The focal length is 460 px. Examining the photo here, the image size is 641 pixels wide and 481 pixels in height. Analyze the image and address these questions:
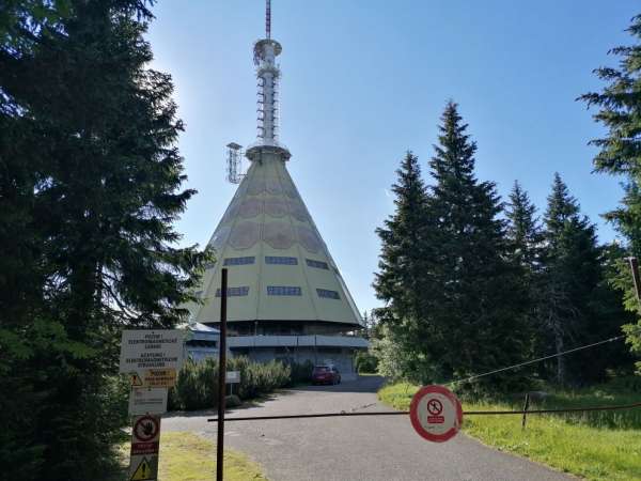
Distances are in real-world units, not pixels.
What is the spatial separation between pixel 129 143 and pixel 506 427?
11690 millimetres

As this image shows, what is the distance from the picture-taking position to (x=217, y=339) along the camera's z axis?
42281 millimetres

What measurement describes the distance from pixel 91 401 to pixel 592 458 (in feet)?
31.3

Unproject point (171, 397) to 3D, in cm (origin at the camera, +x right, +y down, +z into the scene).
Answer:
(-615, 646, 1891)

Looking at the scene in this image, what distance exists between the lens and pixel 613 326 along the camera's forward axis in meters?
31.2

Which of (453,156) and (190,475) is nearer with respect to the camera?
(190,475)

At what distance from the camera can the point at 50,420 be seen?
758 cm

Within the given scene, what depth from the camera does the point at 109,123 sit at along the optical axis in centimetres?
830

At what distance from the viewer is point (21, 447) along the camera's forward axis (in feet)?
21.6

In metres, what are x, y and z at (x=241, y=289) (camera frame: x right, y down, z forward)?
(-9.21, 5.70, 53.72)

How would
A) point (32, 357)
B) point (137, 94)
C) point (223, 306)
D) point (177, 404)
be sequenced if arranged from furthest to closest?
point (177, 404) → point (137, 94) → point (32, 357) → point (223, 306)

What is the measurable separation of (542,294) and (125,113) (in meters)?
29.7

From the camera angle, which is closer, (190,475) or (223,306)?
(223,306)

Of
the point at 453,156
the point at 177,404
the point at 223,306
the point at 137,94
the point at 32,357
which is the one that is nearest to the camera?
the point at 223,306

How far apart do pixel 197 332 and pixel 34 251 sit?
32.8m

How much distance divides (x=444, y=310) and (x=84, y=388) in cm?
1506

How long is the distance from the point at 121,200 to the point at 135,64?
301 centimetres

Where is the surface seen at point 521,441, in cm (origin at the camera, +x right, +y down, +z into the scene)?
(472, 472, 1074)

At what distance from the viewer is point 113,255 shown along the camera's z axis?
27.7 feet

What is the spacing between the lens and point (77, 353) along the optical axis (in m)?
6.56

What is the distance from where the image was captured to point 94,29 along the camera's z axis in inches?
334

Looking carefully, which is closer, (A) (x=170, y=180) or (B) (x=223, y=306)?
(B) (x=223, y=306)

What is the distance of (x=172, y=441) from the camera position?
11.4 metres
